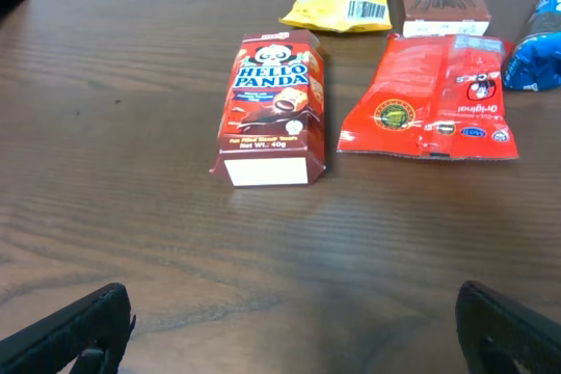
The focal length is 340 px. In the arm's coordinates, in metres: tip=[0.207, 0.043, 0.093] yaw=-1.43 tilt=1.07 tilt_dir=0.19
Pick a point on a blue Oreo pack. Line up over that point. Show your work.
Blue Oreo pack: at (545, 30)
Where the gripper would land: (307, 368)
Offset right in the image ≈ 0.195 m
Offset up in the image ≈ 0.224 m
Image right, in the arm's axes = (cos(yaw), sin(yaw)) = (cos(-1.43), sin(-1.43)) = (0.140, -0.990)
Image up, in the arm's axes = (-sin(yaw), cos(yaw)) = (0.990, 0.140)
Move = offset right × image right + offset up × image up = 0.195 × (0.140, -0.990) + 0.224 × (0.990, 0.140) = (0.249, -0.162) m
Goal = tip + move = (0.207, 0.043) + (0.249, -0.162) = (0.456, -0.119) m
Length of the move = √(0.249² + (-0.162)²) = 0.297 m
Lined up already (within 0.02 m)? 0.297 ≥ 0.02, so no
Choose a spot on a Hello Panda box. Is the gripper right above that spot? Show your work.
Hello Panda box: at (274, 104)
Where the gripper would land: (307, 368)
Offset right in the image ≈ -0.015 m
Offset up in the image ≈ 0.155 m
Image right, in the arm's axes = (cos(yaw), sin(yaw)) = (cos(-1.43), sin(-1.43)) = (0.140, -0.990)
Image up, in the arm's axes = (-sin(yaw), cos(yaw)) = (0.990, 0.140)
Move = offset right × image right + offset up × image up = -0.015 × (0.140, -0.990) + 0.155 × (0.990, 0.140) = (0.151, 0.037) m
Goal = tip + move = (0.207, 0.043) + (0.151, 0.037) = (0.358, 0.080) m
Length of the move = √(0.151² + 0.037²) = 0.155 m
Lined up (within 0.02 m)? 0.155 ≥ 0.02, so no
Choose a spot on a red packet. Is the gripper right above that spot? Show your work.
Red packet: at (436, 99)
Where the gripper would land: (307, 368)
Offset right in the image ≈ 0.097 m
Offset up in the image ≈ 0.160 m
Image right, in the arm's axes = (cos(yaw), sin(yaw)) = (cos(-1.43), sin(-1.43)) = (0.140, -0.990)
Image up, in the arm's axes = (-sin(yaw), cos(yaw)) = (0.990, 0.140)
Move = offset right × image right + offset up × image up = 0.097 × (0.140, -0.990) + 0.160 × (0.990, 0.140) = (0.172, -0.074) m
Goal = tip + move = (0.207, 0.043) + (0.172, -0.074) = (0.379, -0.031) m
Length of the move = √(0.172² + (-0.074)²) = 0.187 m
Lined up (within 0.02 m)? 0.187 ≥ 0.02, so no
